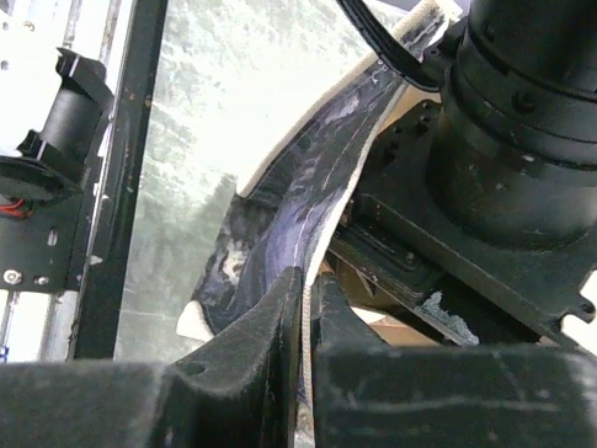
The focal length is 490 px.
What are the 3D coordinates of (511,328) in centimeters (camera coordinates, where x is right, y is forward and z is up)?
(7.0, 15.4, -3.4)

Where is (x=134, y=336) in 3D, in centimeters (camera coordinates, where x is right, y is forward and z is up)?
(-13.5, 40.8, -9.3)

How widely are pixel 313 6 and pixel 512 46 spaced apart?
459 millimetres

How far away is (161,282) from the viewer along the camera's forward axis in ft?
1.383

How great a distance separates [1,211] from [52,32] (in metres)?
0.161

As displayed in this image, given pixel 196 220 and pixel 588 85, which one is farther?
pixel 196 220

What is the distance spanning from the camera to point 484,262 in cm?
14.2

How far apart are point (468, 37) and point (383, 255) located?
0.244 ft

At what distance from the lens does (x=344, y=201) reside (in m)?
0.153

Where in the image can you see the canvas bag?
(277, 204)

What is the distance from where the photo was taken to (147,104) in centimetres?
44.6

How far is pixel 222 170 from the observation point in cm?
45.5

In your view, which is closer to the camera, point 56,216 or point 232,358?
point 232,358

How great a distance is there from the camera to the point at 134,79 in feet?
1.468

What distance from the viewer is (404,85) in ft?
0.533

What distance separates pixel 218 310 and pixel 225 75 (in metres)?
0.225

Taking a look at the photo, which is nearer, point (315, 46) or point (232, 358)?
point (232, 358)

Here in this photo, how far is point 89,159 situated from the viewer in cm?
31.0
